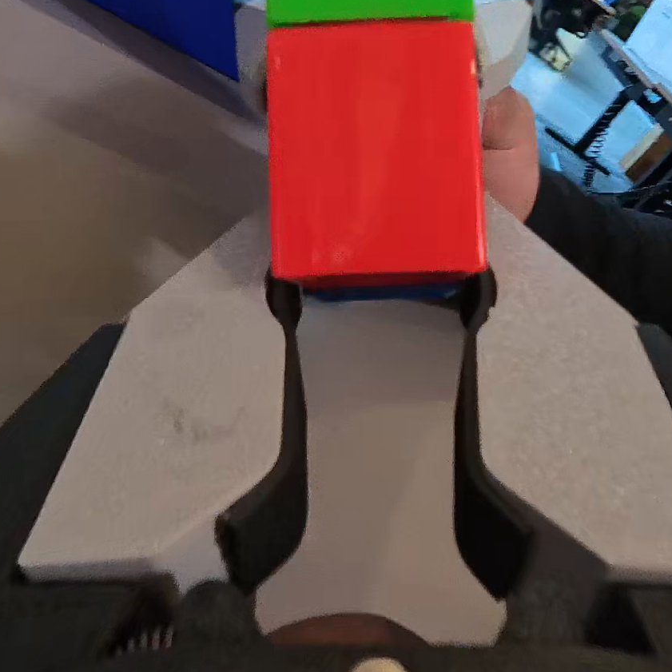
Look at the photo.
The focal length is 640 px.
<question>Which one's nearer, the spot at pixel (270, 240) or the spot at pixel (159, 670)?</question>
<answer>The spot at pixel (159, 670)</answer>
<question>Need depth of the spot at pixel (555, 373) from the camera.</question>
<answer>8.4 centimetres</answer>
<question>depth of the spot at pixel (455, 280)</question>
<answer>10.3 centimetres</answer>
<question>What's the distance from my viewpoint to the spot at pixel (618, 417)?</question>
<answer>7.8 centimetres</answer>
<question>Is the spot at pixel (38, 432) nearer than 4 centimetres to the camera or not? (yes/no)</question>
<answer>No</answer>
<question>the camera and the spot at pixel (175, 304) more than 20 centimetres apart? (yes/no)</question>
<answer>No</answer>
